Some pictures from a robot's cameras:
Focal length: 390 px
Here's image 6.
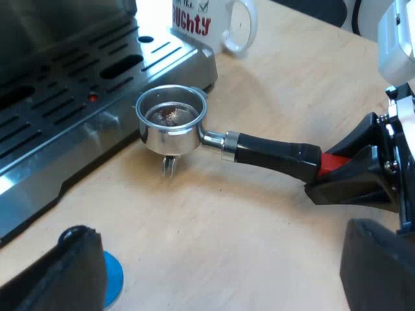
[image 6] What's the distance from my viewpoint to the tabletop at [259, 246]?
roughly 13.7 inches
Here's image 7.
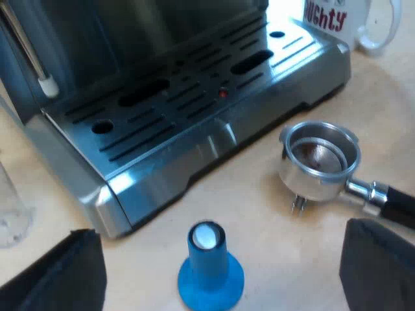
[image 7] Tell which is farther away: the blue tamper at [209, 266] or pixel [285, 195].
pixel [285, 195]
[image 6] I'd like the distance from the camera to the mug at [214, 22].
roughly 19.9 inches
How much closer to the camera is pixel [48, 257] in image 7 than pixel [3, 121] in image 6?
9.7 inches
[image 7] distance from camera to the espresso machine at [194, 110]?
roughly 14.1 inches
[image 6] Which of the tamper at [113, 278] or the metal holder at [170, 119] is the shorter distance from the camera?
the tamper
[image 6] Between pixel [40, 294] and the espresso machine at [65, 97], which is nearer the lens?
pixel [40, 294]
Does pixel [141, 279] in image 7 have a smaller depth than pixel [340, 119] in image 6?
yes
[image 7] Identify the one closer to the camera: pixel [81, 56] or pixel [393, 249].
pixel [393, 249]
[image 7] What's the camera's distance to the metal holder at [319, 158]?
roughly 12.9 inches
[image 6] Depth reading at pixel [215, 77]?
roughly 18.7 inches
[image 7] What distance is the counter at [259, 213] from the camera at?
roughly 13.6 inches
